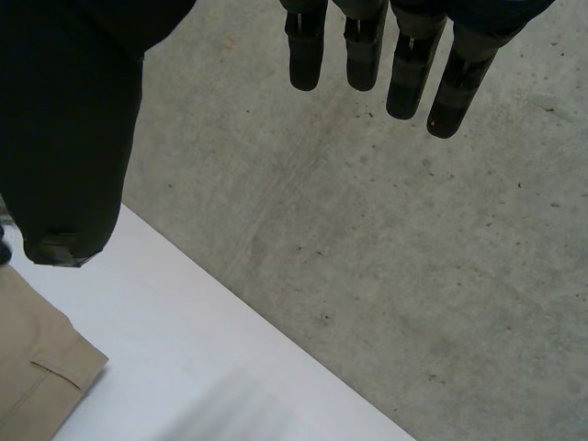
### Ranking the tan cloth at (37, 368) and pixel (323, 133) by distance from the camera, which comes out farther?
Pixel (323, 133).

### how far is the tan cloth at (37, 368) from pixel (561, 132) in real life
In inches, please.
Roughly 28.8 in.

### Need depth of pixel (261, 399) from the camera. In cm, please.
Roughly 48.0 cm.

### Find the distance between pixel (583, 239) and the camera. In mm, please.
Roughly 538 mm.

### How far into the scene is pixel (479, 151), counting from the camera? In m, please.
Roughly 0.583 m.

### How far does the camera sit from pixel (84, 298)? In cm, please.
Roughly 45.9 cm.

